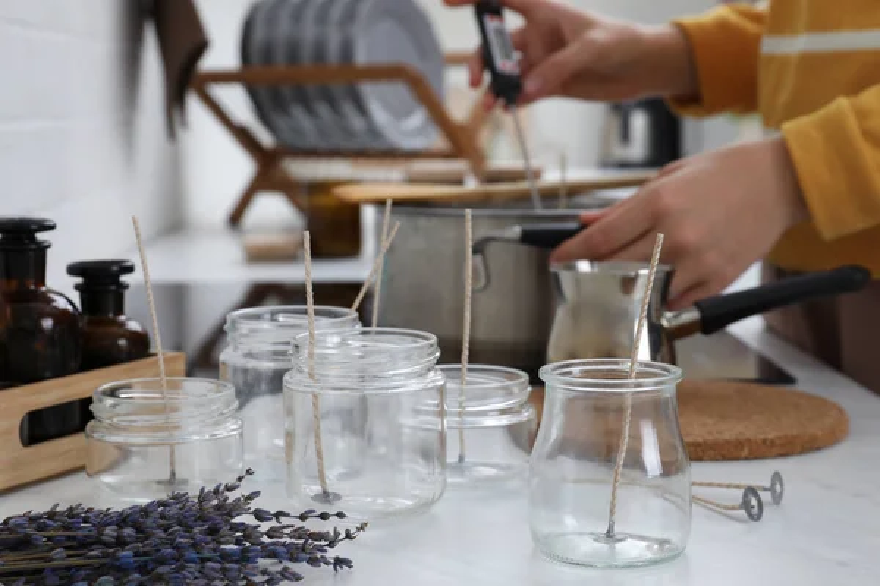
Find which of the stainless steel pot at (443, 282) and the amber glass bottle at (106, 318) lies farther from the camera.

the stainless steel pot

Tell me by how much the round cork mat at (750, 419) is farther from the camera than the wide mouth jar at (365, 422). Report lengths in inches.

6 inches

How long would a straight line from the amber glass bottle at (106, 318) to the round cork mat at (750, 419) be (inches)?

15 inches

